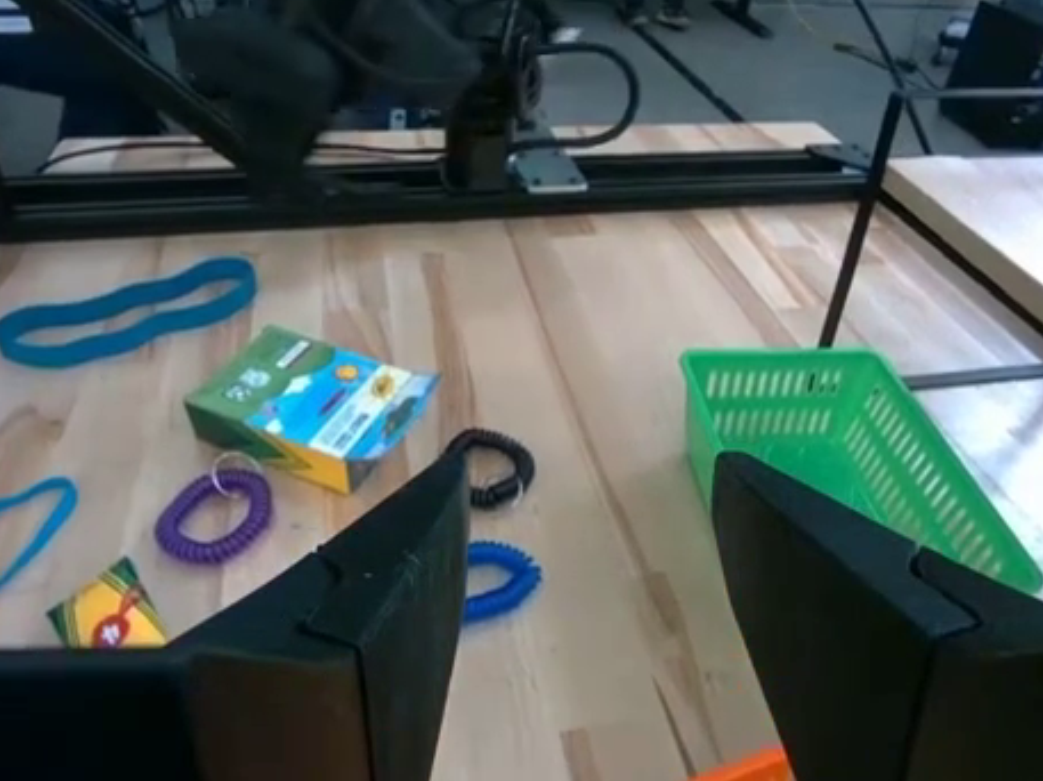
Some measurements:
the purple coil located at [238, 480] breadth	52 millimeters
